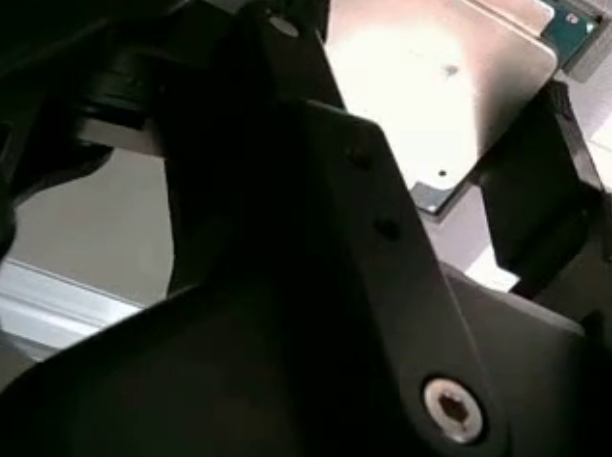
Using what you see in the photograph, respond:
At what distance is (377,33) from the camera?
0.14 metres

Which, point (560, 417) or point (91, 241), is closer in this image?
point (560, 417)

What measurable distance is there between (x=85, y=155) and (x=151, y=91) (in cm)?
1.2

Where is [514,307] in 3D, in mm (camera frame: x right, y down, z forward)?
(27, 10, 96)

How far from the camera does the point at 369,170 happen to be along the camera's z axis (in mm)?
91

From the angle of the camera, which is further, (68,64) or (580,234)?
(580,234)

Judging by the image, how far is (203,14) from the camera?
0.12 metres

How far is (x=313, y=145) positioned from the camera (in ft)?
0.29

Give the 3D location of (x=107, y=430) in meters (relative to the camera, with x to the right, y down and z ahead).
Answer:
(-0.015, 0.016, 0.062)

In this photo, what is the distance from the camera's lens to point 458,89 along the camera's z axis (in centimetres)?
14.5

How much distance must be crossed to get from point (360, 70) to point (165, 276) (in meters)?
0.09

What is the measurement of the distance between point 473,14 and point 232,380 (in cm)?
8.8

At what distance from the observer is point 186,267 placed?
0.10 metres

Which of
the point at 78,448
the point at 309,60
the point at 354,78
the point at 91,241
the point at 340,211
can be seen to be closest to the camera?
the point at 78,448

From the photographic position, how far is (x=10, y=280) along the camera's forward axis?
0.710 ft

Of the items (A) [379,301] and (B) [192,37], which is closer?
(A) [379,301]

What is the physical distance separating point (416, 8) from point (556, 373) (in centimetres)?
7.1

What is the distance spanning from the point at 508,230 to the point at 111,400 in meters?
0.10

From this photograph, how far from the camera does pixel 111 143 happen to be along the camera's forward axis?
0.353 feet

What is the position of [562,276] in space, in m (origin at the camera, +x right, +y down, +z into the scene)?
(0.041, 0.008, 0.120)

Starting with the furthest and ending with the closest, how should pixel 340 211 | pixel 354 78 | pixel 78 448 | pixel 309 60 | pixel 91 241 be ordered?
pixel 91 241, pixel 354 78, pixel 309 60, pixel 340 211, pixel 78 448

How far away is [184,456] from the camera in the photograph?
0.06 meters
